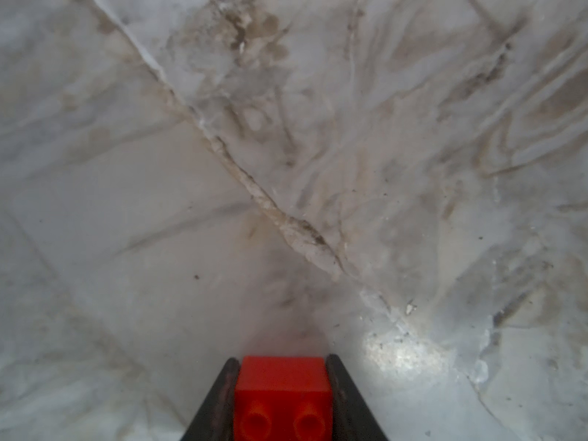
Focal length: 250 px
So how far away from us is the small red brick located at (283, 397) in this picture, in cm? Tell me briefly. Roughly 7.4 cm.
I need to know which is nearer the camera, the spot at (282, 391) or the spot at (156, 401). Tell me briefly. The spot at (282, 391) is closer to the camera.
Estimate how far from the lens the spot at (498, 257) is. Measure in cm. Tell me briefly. Around 9.5 cm.
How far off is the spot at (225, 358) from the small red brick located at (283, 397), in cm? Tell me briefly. My estimate is 3.3 cm.
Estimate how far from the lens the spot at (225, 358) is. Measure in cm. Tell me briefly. The camera is 9.6 cm from the spot at (225, 358).
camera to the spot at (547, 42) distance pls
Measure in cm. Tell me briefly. That's 9.3 cm.
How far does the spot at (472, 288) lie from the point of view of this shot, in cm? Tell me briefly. Roughly 9.5 cm.
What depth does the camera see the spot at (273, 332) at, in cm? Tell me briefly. 9.6 cm, roughly.
